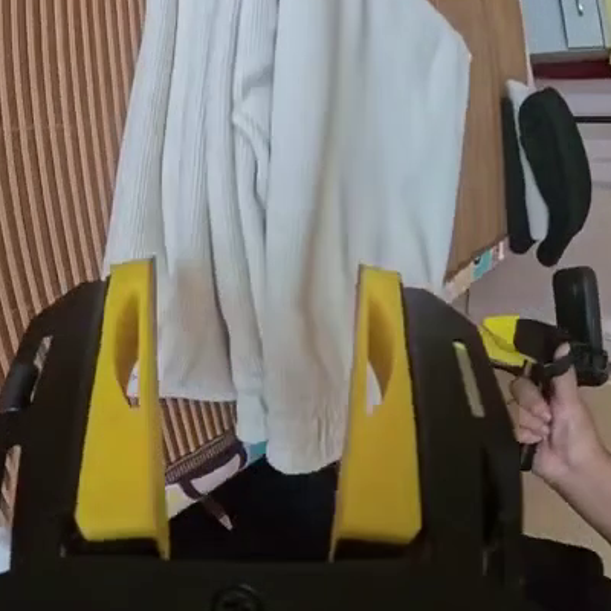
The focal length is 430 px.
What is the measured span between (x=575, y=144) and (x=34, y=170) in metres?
1.019

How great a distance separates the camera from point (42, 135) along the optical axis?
169 mm

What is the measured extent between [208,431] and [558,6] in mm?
2112

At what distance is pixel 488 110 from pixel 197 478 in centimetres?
77.7

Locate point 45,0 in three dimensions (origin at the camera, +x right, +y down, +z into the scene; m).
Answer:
(-0.125, -0.148, 0.152)

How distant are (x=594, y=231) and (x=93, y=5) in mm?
2593

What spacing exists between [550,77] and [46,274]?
8.098 feet

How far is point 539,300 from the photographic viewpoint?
2.325m

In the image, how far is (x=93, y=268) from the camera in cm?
20.3

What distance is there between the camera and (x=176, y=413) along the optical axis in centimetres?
25.7

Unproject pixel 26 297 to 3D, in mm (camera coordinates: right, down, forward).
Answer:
(-132, -2, 178)

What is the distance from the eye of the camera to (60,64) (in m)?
0.168

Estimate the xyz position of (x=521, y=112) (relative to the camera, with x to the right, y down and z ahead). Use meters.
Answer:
(0.438, -0.370, 0.747)

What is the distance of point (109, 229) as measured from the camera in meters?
0.207

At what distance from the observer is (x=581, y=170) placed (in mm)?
832

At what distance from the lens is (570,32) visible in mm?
1422

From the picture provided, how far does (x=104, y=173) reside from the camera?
0.650 feet
